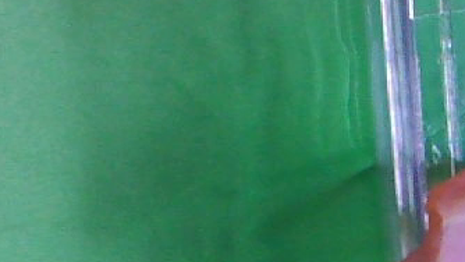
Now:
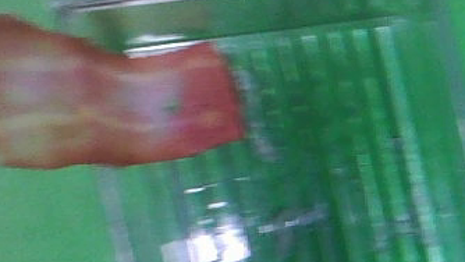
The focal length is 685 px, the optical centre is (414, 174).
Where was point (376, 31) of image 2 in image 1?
out of view
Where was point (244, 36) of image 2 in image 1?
out of view
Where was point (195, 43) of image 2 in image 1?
out of view
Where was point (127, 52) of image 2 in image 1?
out of view
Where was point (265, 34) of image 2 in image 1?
out of view
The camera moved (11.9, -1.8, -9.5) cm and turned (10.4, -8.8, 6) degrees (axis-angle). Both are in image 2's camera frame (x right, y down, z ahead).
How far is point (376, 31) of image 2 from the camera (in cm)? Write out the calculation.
Same point in image 1: out of view, so can't triangulate
Estimated depth ≈ 29.3 cm
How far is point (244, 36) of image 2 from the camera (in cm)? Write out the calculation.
Same point in image 1: out of view, so can't triangulate
Estimated depth ≈ 28.4 cm
